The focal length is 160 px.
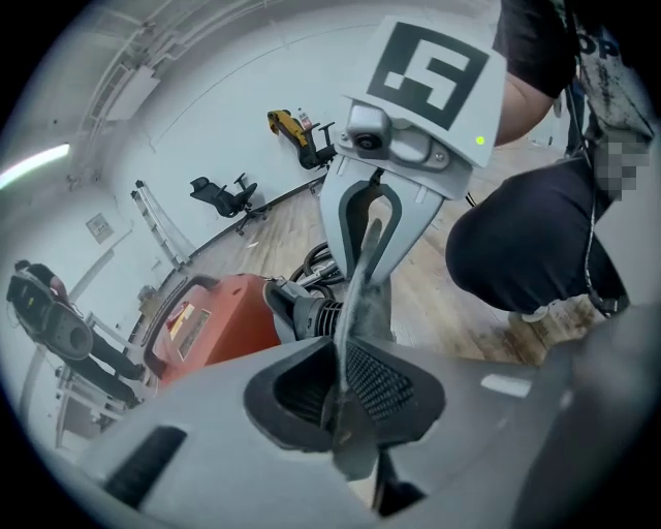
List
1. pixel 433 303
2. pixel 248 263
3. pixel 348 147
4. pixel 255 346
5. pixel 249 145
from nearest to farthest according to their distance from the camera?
pixel 348 147, pixel 255 346, pixel 433 303, pixel 248 263, pixel 249 145

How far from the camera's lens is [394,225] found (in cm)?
11.6

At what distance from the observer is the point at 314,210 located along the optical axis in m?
1.545

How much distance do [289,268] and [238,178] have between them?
2251 mm

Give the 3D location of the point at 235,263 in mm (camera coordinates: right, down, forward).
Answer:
(-1021, 11, 1435)

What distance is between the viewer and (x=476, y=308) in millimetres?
395

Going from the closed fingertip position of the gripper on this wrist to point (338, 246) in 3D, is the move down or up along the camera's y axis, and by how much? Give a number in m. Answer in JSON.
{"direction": "up", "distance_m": 0.068}

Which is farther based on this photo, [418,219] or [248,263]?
[248,263]

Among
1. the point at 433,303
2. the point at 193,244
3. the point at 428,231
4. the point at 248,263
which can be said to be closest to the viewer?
the point at 433,303

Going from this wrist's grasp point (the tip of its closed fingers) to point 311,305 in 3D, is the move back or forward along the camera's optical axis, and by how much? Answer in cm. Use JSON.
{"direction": "forward", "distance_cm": 4.3}

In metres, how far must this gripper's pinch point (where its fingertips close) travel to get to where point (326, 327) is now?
0.031

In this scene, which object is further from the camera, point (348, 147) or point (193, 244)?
point (193, 244)

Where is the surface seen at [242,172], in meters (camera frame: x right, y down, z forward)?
(-1.505, -1.470, 2.077)

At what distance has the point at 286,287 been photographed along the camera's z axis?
246 mm

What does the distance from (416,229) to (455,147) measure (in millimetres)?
62

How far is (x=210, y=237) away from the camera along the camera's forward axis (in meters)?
2.677

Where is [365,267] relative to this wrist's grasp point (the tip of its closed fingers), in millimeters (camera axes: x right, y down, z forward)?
(19, -50, 28)

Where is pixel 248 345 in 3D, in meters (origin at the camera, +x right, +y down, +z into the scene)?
(-0.079, 0.076, 0.121)

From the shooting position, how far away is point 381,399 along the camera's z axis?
6.2 cm

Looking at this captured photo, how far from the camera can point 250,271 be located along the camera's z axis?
1.172 m

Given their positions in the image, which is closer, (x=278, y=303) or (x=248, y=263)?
(x=278, y=303)

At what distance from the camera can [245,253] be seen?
1506mm

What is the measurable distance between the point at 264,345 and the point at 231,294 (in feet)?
0.206

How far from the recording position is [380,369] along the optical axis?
0.213 ft

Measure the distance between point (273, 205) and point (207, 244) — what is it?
1782mm

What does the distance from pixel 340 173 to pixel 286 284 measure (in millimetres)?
196

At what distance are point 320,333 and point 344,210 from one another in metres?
0.112
